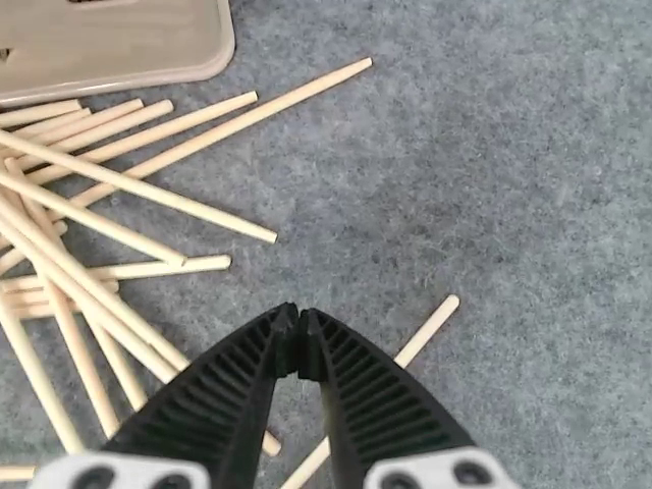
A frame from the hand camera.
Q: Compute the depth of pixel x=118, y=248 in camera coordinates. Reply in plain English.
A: Its depth is about 19.9 centimeters.
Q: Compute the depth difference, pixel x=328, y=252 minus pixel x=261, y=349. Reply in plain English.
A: That's about 9.2 centimeters.
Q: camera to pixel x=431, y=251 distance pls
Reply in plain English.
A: Around 21.0 centimeters.
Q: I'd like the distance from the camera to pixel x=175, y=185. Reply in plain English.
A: Depth: 20.4 centimeters.
